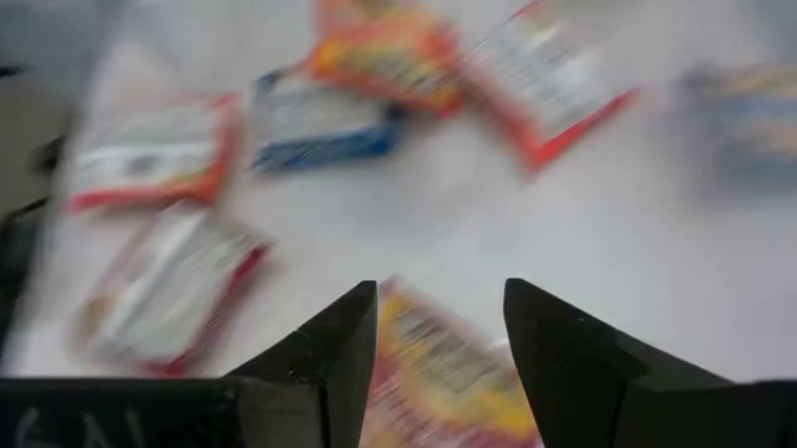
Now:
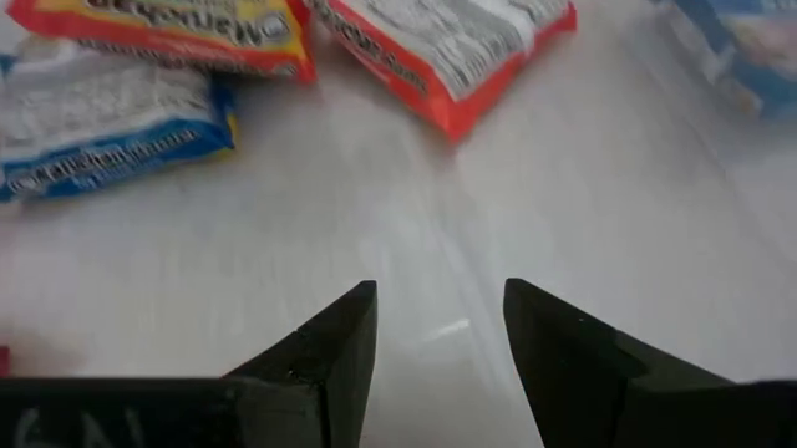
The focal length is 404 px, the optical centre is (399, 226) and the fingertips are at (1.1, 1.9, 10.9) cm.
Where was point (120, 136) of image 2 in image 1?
[326, 137]
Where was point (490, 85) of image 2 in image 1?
[567, 133]
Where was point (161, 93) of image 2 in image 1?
[355, 114]
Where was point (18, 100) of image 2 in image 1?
[274, 107]
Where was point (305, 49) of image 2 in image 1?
[448, 96]
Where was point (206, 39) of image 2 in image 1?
[394, 85]
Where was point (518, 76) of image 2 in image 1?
[588, 131]
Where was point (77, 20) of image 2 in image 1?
[335, 70]
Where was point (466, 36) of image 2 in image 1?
[557, 101]
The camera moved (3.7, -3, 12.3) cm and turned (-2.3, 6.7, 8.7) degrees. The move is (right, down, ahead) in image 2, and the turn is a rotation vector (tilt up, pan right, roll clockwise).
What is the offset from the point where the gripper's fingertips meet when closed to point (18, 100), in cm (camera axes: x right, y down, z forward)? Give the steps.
Match in image 1: (274, 107)
Lens distortion: small
Corrected for the turn = (274, 107) rotated by (2.3, -6.7, -8.7) degrees = (199, 108)
Shift in x = 199 - 18 = 181 px
Pixels from centre = 199 - 399 = -200 px
Depth = (focal length × move right - pixels from centre × move ahead) / shift = (404 × 3.7 - (-200) × 12.3) / 181 = (1494.8 - (-2460)) / 181 = 3954.8 / 181 = 21.8 cm
Right of the camera ≈ -20.8 cm
Down from the camera ≈ -6.9 cm
From the fingertips = (right, down, depth) - fingertips = (-20.8, -6.9, 21.8) - (1.1, 1.9, 10.9) = (-21.9, -8.8, 10.9) cm
Would closing now pinch that exact spot? no
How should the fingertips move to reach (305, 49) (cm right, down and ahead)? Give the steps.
Match in image 1: (448, 96)
Lens distortion: small
Corrected for the turn = (448, 96) rotated by (2.3, -6.7, -8.7) degrees = (379, 76)
Shift in x = 379 - 305 = 74 px
Pixels from centre = 379 - 399 = -20 px
Depth = (focal length × move right - pixels from centre × move ahead) / shift = (404 × 3.7 - (-20) × 12.3) / 74 = (1494.8 - (-246)) / 74 = 1740.8 / 74 = 23.5 cm
Right of the camera = (x - centre x) × depth / focal length = (305 - 399) × 23.5 / 404 = -5.5 cm
Down from the camera = (y - centre y) × depth / focal length = (49 - 226) × 23.5 / 404 = -10.3 cm
From the fingertips = (right, down, depth) - fingertips = (-5.5, -10.3, 23.5) - (1.1, 1.9, 10.9) = (-6.6, -12.2, 12.6) cm
Would closing now pinch that exact spot? no
